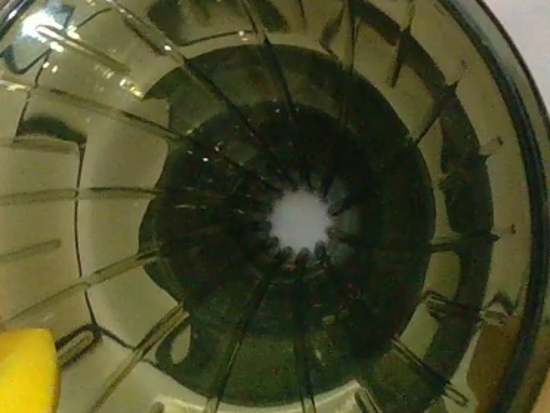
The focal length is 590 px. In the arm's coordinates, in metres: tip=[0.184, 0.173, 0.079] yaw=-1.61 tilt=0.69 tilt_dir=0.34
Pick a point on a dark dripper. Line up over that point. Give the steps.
Dark dripper: at (228, 150)
Where the gripper would land: (326, 318)
Gap right in the image ≈ -0.022 m
Gap up in the image ≈ 0.040 m
Image right, in the arm's axes = (cos(yaw), sin(yaw)) = (cos(-1.61), sin(-1.61)) = (-0.039, -0.999)
Image up, in the arm's axes = (-sin(yaw), cos(yaw)) = (0.999, -0.039)
Move = gap right × image right + gap up × image up = -0.022 × (-0.039, -0.999) + 0.040 × (0.999, -0.039) = (0.041, 0.020) m
Goal = tip + move = (0.184, 0.173) + (0.041, 0.020) = (0.225, 0.193) m
Distance to move = √(0.041² + 0.020²) = 0.046 m
Lined up before moving (within 0.02 m)? 0.046 ≥ 0.02, so no
